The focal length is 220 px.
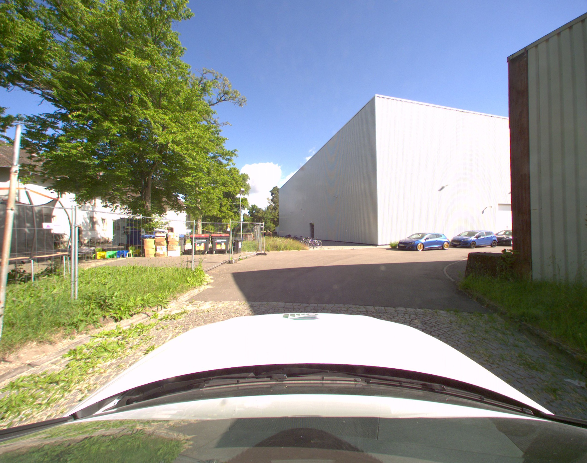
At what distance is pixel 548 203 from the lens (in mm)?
4842

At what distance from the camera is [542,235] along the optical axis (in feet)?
16.2

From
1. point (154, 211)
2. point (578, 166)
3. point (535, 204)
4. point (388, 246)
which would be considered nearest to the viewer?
point (578, 166)

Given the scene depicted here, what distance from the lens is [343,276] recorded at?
23.6 feet

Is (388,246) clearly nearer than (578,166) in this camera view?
No

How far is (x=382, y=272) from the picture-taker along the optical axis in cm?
799

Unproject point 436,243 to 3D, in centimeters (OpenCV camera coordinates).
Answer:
(1059, 98, 1678)

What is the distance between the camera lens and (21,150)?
9.76 feet

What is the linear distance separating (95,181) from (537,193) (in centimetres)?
2269

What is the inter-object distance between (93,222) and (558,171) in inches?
1716

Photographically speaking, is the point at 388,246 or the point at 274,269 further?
the point at 388,246

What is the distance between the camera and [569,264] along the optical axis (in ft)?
14.8

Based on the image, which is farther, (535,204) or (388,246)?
(388,246)

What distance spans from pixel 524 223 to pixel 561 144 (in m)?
1.78

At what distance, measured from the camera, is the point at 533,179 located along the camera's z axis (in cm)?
504

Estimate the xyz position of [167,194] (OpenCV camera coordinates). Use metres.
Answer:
(-10.25, -2.75, 17.26)

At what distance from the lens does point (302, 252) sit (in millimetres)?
15868

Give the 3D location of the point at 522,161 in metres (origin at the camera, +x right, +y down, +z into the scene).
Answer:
(5.45, -1.65, 5.32)

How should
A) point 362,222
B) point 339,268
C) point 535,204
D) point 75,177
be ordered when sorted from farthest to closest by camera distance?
point 362,222, point 75,177, point 339,268, point 535,204

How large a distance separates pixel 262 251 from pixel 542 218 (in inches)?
481

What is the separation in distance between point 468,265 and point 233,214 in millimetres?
52439

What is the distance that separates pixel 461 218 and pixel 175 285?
27.9 metres

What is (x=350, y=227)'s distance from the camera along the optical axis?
85.6 feet
